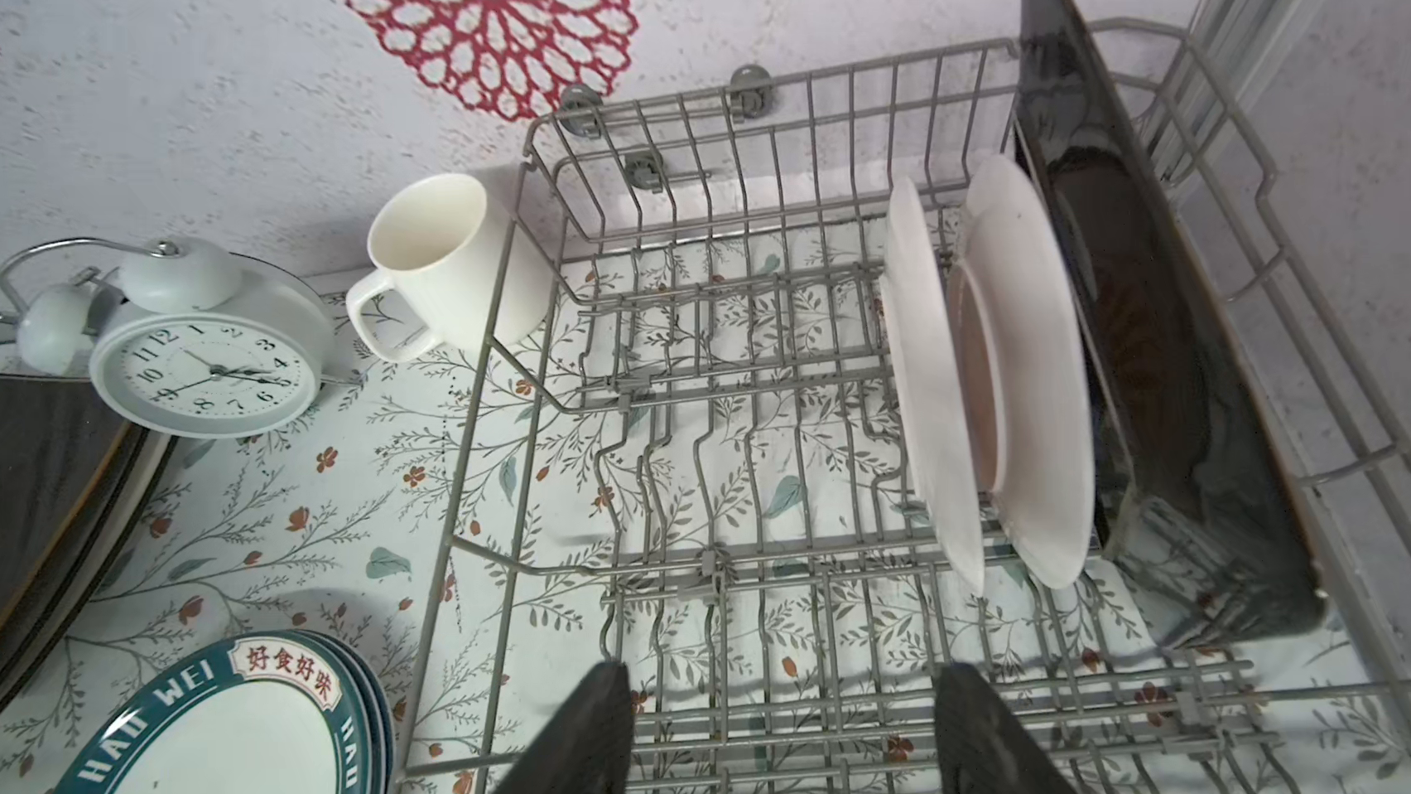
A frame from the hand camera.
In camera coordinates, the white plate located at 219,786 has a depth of 30.2 cm.
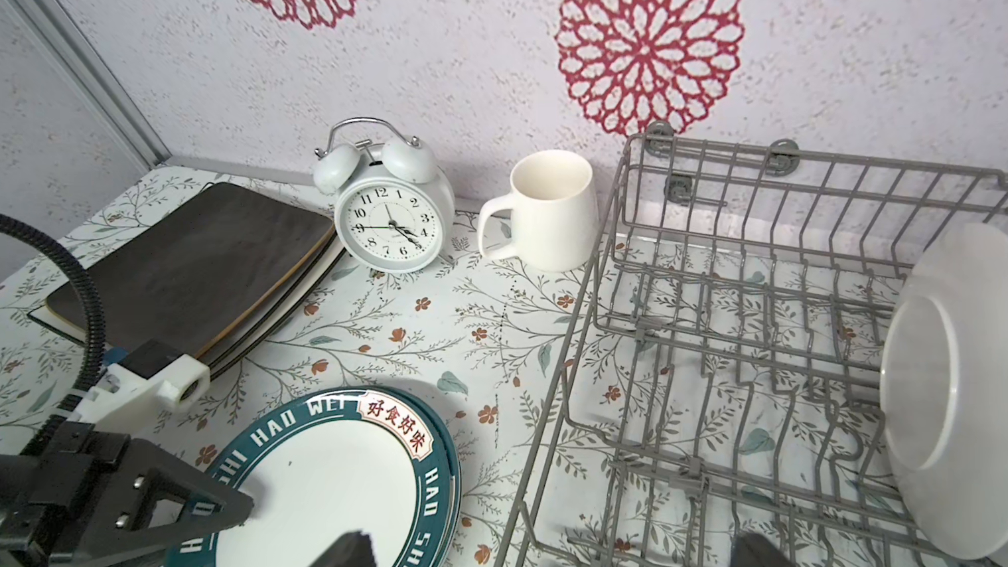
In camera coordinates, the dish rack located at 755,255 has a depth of 47.8 cm.
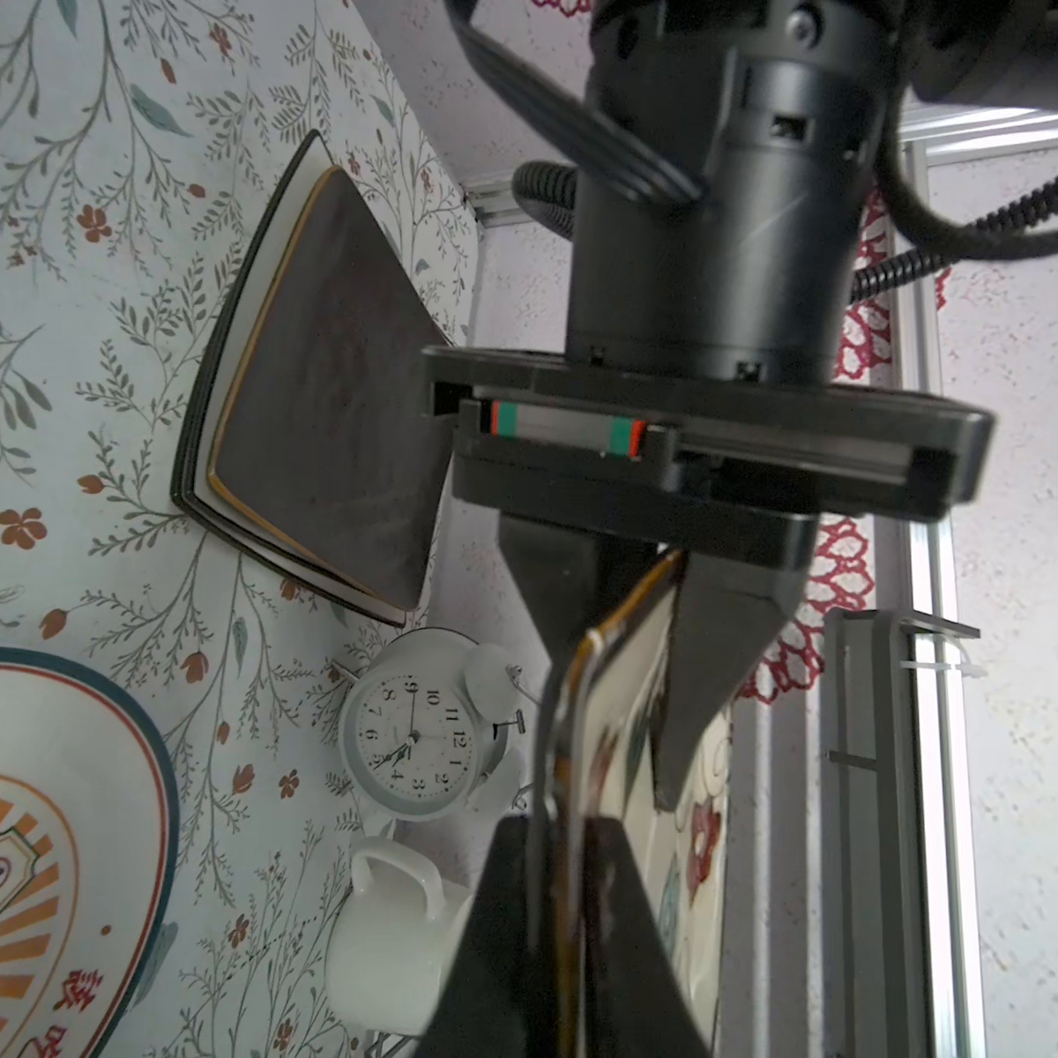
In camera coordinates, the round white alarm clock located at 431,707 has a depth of 39.6 cm.
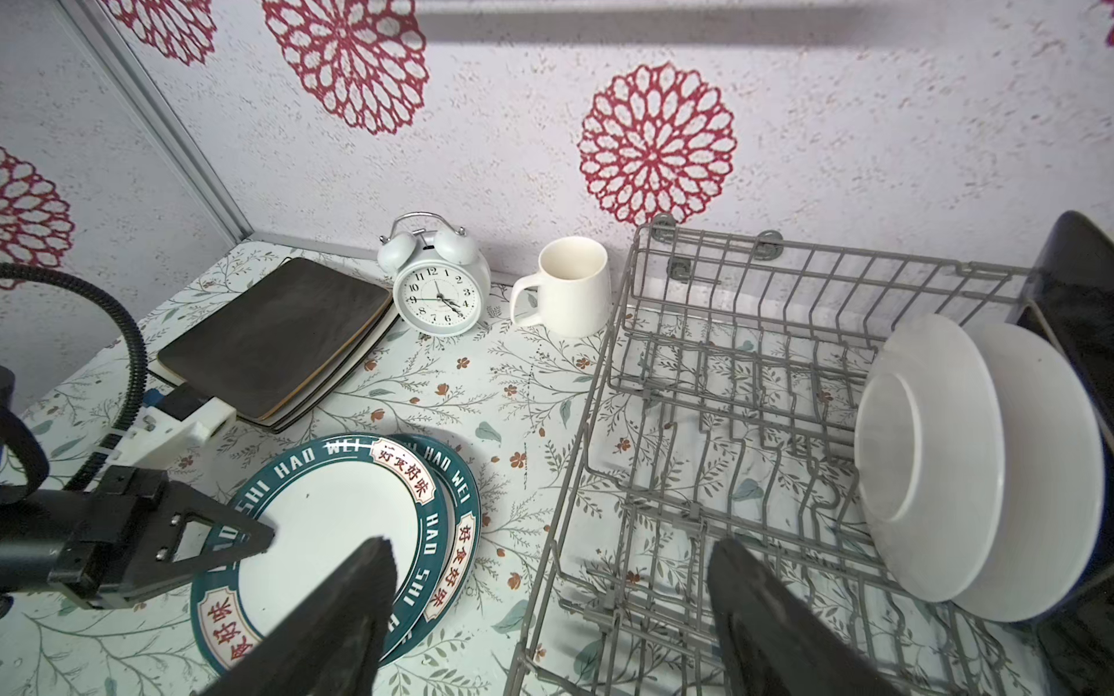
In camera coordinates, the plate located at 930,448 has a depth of 24.3 cm.
